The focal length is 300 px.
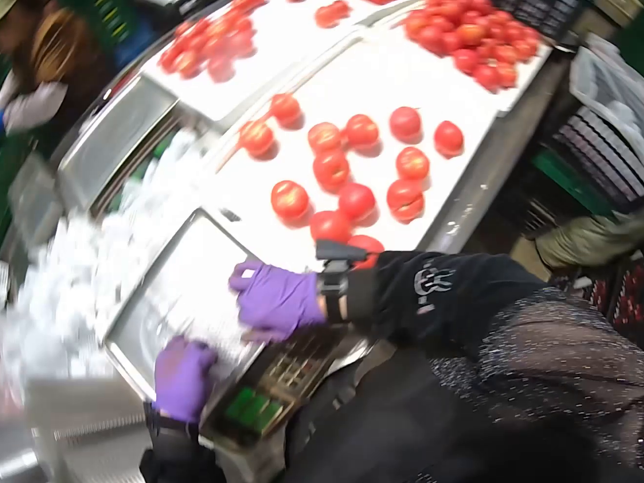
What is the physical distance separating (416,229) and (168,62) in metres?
0.741

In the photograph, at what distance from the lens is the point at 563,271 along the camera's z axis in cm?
113.5

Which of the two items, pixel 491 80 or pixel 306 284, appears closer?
pixel 306 284

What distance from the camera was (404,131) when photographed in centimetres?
56.2

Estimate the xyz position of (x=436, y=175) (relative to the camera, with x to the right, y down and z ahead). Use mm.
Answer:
(225, -134, 563)

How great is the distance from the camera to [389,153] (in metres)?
0.594

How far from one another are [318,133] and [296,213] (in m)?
0.165

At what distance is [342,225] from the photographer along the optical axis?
50.7 centimetres

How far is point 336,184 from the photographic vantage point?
1.723 feet

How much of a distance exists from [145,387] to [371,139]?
1.990ft

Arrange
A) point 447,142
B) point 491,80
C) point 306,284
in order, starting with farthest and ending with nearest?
point 491,80
point 447,142
point 306,284

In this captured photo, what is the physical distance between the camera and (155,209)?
54.2cm

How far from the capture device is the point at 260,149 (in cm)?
56.4

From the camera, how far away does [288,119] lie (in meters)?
0.577

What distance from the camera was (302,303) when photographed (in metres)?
0.349

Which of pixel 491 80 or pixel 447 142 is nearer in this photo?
pixel 447 142

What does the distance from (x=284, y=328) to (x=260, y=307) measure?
0.037 meters

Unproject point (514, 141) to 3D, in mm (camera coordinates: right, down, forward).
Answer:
(475, -261, 615)

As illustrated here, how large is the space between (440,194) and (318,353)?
371 millimetres

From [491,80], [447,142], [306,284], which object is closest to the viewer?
[306,284]

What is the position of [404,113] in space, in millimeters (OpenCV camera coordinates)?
(160, -260, 553)

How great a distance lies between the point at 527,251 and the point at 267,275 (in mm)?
1483

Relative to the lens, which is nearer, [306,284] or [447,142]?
[306,284]
